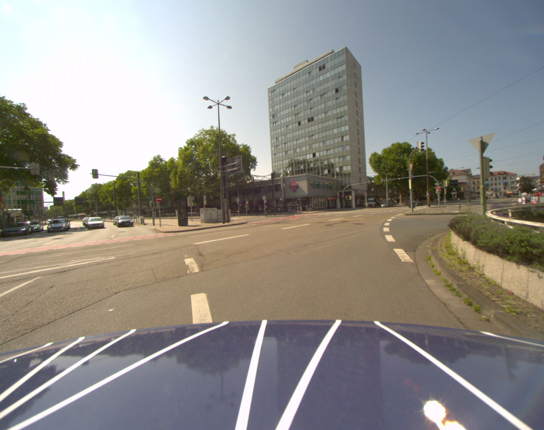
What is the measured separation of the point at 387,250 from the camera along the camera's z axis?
297 inches

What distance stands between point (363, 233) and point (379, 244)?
3153 mm

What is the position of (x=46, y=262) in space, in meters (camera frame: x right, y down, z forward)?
(-8.50, 1.79, 8.00)

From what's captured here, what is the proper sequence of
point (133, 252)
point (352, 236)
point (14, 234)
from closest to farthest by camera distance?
1. point (133, 252)
2. point (352, 236)
3. point (14, 234)

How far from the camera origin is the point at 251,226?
65.8 ft

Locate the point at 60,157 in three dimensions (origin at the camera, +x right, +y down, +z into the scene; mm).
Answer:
(-34829, -9412, 34620)

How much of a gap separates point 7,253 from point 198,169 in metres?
41.6

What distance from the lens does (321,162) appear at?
65644mm

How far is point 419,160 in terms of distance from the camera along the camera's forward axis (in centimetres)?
7011

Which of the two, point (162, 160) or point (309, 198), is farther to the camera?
point (162, 160)

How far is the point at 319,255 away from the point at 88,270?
707 cm

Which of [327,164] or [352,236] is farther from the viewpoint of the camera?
[327,164]

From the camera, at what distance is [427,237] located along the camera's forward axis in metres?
9.76

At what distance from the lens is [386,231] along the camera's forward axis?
11778 mm

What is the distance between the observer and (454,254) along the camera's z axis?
5.99 meters

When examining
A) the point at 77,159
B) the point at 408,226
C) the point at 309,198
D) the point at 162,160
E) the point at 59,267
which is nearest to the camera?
the point at 59,267

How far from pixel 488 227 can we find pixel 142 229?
26190mm

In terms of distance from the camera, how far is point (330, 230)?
1321cm

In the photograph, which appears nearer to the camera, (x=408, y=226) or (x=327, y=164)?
(x=408, y=226)

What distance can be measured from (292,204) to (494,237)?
51179 mm

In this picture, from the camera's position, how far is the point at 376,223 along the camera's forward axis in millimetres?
15751

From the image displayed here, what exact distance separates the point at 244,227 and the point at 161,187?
56.6 meters

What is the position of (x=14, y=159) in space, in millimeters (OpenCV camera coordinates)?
(-33399, -7136, 27087)
